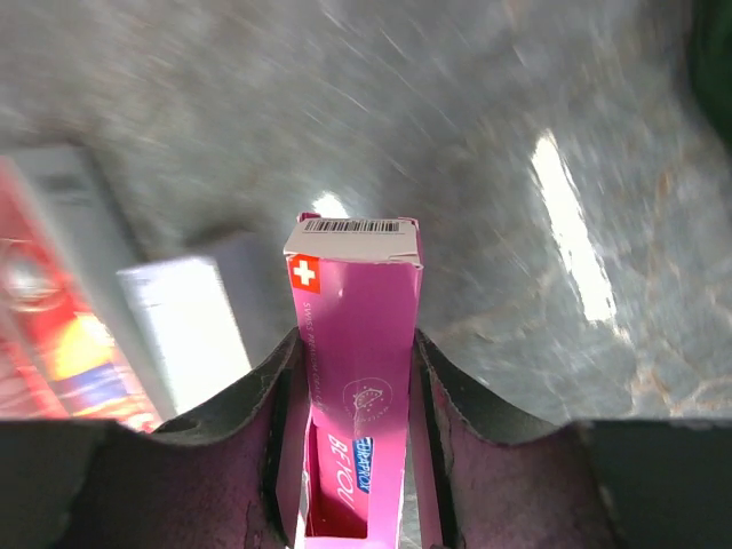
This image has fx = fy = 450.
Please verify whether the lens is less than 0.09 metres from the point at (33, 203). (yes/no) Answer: No
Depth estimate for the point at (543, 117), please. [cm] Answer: It's roughly 16.4 centimetres from the lens.
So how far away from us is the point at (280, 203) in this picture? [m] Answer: The camera is 0.204 metres from the point at (280, 203).
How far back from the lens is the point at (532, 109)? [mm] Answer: Maybe 164 millimetres.
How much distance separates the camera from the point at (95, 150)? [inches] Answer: It's about 8.7 inches away.
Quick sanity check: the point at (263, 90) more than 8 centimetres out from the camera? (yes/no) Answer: Yes
